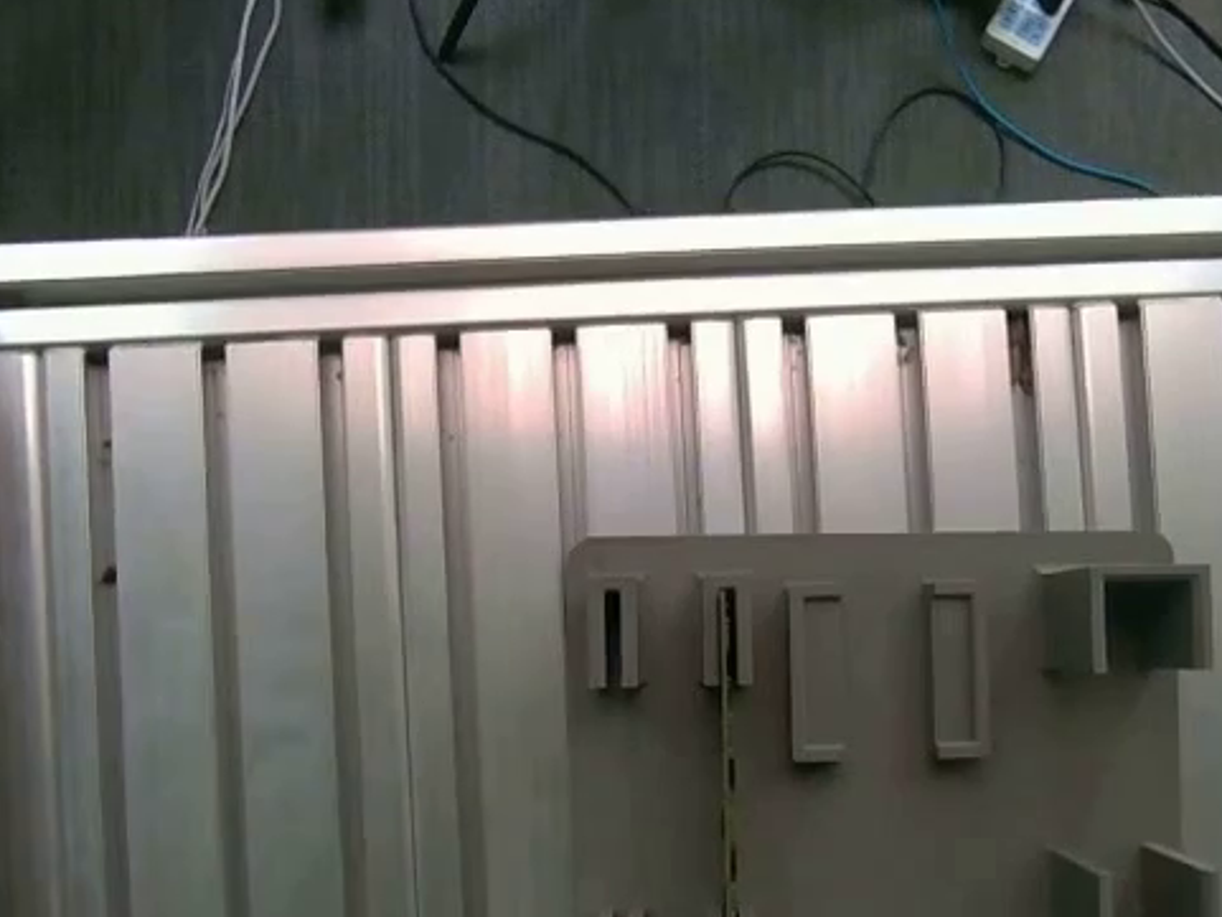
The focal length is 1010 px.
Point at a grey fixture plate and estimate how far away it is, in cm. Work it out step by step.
Location: (887, 826)
Opposite edges: (575, 863), (1139, 855)
Size in the image = sqrt((1139 - 575)^2 + (863 - 855)^2) = 564 px
Physical size: about 19.0 cm
Depth = focal length * physical size / size in the image = 1010 * 19.0 / 564 = 34.0 cm
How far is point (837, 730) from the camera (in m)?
0.329
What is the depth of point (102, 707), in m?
0.336
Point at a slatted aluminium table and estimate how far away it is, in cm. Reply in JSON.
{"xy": [280, 748], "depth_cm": 33.8}
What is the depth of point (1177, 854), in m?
0.324
